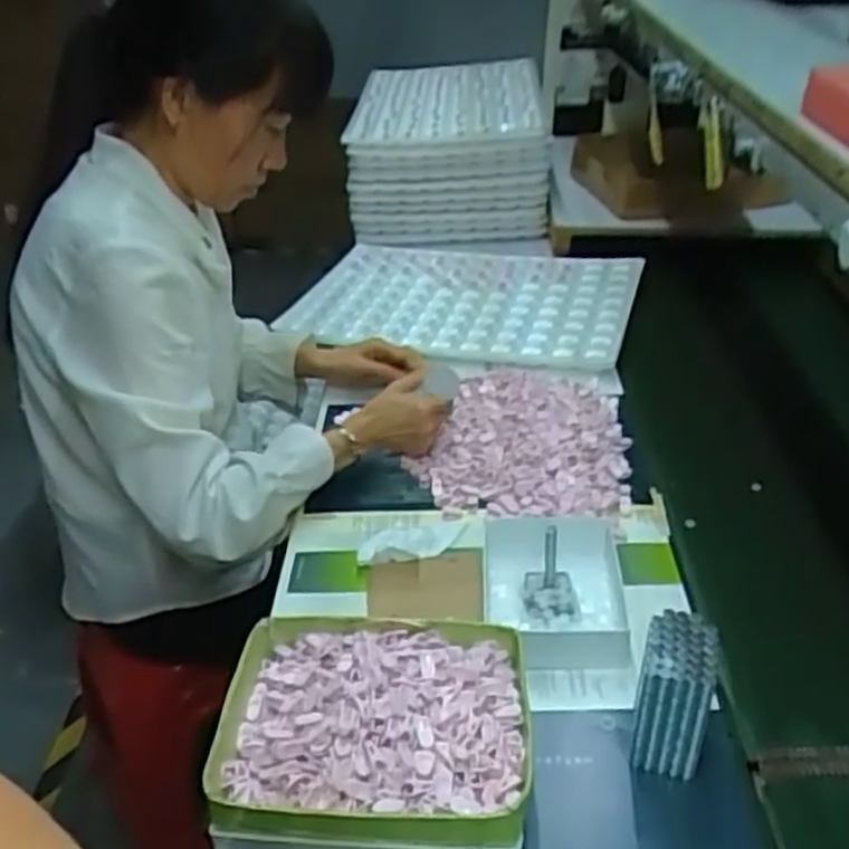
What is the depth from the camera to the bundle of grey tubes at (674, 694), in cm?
66.6
